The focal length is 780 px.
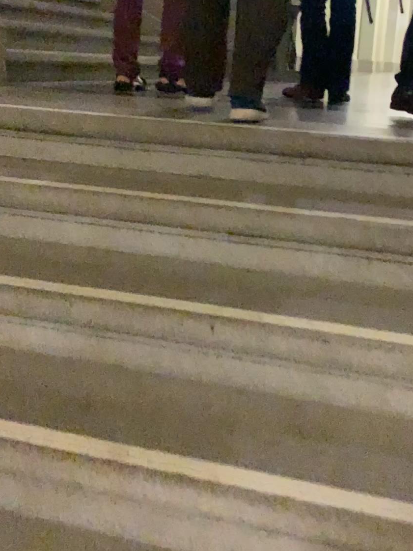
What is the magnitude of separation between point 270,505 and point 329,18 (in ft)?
8.97

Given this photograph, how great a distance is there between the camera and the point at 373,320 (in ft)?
5.11

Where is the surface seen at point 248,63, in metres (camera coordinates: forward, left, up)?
(2.22, -0.12, 0.62)

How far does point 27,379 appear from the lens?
159 centimetres

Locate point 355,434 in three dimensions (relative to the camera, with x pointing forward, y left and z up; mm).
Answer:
(1413, -266, -282)

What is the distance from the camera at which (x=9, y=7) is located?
4578mm

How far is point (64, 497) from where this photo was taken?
1409mm

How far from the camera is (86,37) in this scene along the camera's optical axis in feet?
14.4

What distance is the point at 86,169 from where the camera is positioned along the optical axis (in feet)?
6.98

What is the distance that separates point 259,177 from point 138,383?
70cm

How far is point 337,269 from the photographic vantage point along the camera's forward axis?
1.75 metres

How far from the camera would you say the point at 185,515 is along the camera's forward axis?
53.0 inches

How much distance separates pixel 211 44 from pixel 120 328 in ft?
3.83

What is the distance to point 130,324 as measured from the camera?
5.40 ft

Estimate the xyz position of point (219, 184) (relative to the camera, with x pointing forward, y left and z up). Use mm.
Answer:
(2000, -33, 235)
